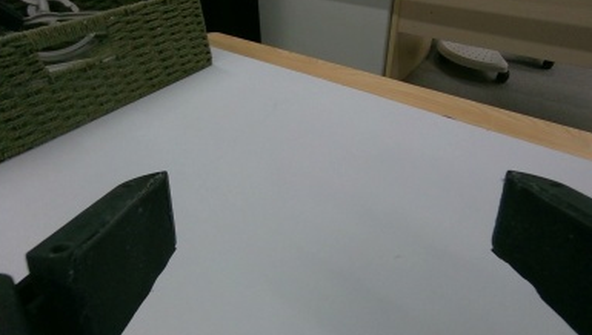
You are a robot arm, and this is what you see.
- estimated depth of the basket at (93,46) (millimeters): 405
- lens-to-spot at pixel (351,22) distance (millimeters): 1475
- farther from lens, the spot at pixel (176,117) or the spot at pixel (63,9): spot at pixel (63,9)
- straight-line distance the spot at pixel (176,117) to the basket at (93,46) (millimeters): 126
- the spot at pixel (156,252)-the spot at pixel (492,281) closer to camera: spot at pixel (156,252)
